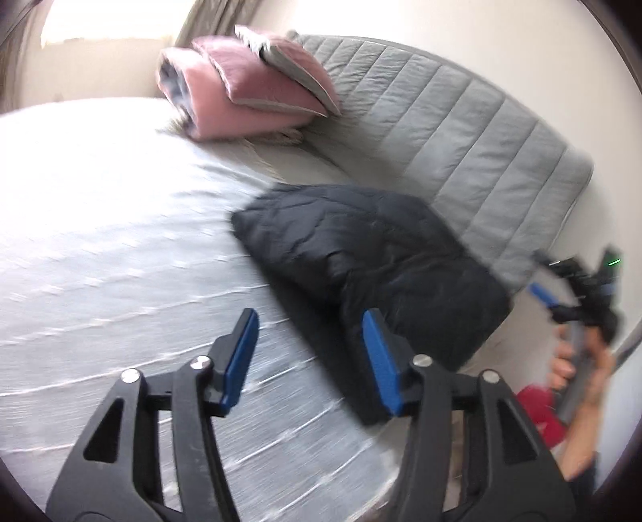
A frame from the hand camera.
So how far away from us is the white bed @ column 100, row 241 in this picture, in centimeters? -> Its depth is about 29.1 cm.
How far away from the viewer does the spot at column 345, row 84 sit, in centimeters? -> The spot at column 345, row 84 sits about 89.7 cm away.
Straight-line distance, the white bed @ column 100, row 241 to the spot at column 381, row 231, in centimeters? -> Looks like 42.1 cm.
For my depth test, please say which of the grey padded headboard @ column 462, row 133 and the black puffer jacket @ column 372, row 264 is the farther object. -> The grey padded headboard is more distant.
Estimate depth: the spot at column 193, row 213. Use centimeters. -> About 43.7 cm.
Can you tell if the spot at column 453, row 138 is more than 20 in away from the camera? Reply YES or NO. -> YES
